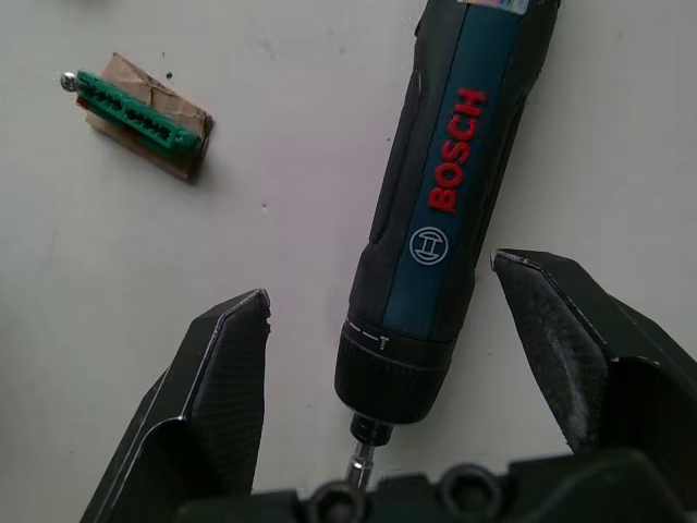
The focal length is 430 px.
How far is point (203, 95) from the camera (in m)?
0.149
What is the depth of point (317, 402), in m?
0.158
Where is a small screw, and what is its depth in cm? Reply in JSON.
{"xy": [69, 81], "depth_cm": 14.9}
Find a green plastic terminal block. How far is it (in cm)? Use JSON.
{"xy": [100, 97], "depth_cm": 14.7}
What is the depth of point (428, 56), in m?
0.119
